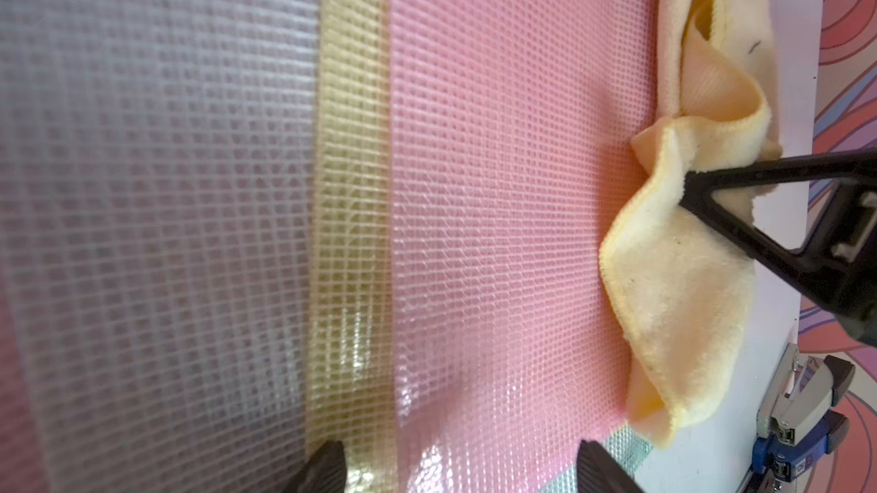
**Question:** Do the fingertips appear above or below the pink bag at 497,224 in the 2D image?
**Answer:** The fingertips appear below the pink bag at 497,224 in the 2D image.

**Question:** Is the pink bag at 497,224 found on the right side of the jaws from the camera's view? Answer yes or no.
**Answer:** Yes

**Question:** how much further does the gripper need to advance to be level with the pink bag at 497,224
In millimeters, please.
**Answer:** It's 47 mm.

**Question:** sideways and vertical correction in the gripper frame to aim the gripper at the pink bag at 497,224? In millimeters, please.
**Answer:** Shift 13 mm to the right and 45 mm up.

